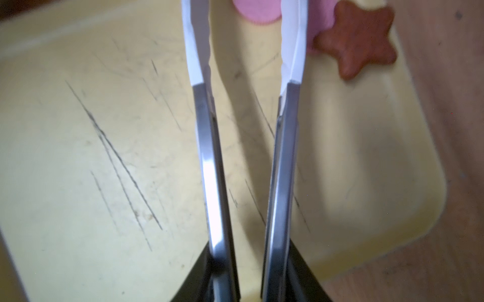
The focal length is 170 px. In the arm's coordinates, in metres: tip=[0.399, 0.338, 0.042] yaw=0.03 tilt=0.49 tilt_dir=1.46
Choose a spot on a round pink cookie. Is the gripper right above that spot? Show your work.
Round pink cookie: at (261, 11)
Spot straight below the gripper: (243, 225)
Gap right in the picture: about 0.011 m
Gap up in the picture: about 0.142 m
Picture right, in the arm's axes = (cos(yaw), sin(yaw)) = (cos(0.03), sin(0.03)) = (1.000, 0.030)
Picture up, in the arm's axes = (-sin(yaw), cos(yaw)) = (-0.030, 1.000)
Move = gap right * picture right + gap up * picture up = 0.011 * (1.000, 0.030) + 0.142 * (-0.030, 1.000) = (0.007, 0.142) m
Target = tip + move = (0.399, 0.338) + (0.007, 0.142) = (0.406, 0.480) m
Distance to move = sqrt(0.007^2 + 0.142^2) = 0.142 m
Lined up (within 0.02 m)? 0.142 >= 0.02, so no
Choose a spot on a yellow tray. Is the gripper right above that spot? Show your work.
Yellow tray: at (79, 166)
Spot straight below the gripper: (243, 225)
Gap right in the picture: about -0.113 m
Gap up in the picture: about 0.039 m
Picture right, in the arm's axes = (cos(yaw), sin(yaw)) = (cos(0.03), sin(0.03)) = (1.000, 0.030)
Picture up, in the arm's axes = (-sin(yaw), cos(yaw)) = (-0.030, 1.000)
Move = gap right * picture right + gap up * picture up = -0.113 * (1.000, 0.030) + 0.039 * (-0.030, 1.000) = (-0.114, 0.036) m
Target = tip + move = (0.399, 0.338) + (-0.114, 0.036) = (0.285, 0.374) m
Distance to move = sqrt((-0.114)^2 + 0.036^2) = 0.120 m
Lined up (within 0.02 m)? 0.120 >= 0.02, so no
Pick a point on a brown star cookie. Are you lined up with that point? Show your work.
Brown star cookie: at (357, 42)
Spot straight below the gripper: (243, 225)
Gap right in the picture: about 0.075 m
Gap up in the picture: about 0.119 m
Picture right, in the arm's axes = (cos(yaw), sin(yaw)) = (cos(0.03), sin(0.03)) = (1.000, 0.030)
Picture up, in the arm's axes = (-sin(yaw), cos(yaw)) = (-0.030, 1.000)
Move = gap right * picture right + gap up * picture up = 0.075 * (1.000, 0.030) + 0.119 * (-0.030, 1.000) = (0.071, 0.121) m
Target = tip + move = (0.399, 0.338) + (0.071, 0.121) = (0.470, 0.459) m
Distance to move = sqrt(0.071^2 + 0.121^2) = 0.140 m
Lined up (within 0.02 m)? 0.140 >= 0.02, so no
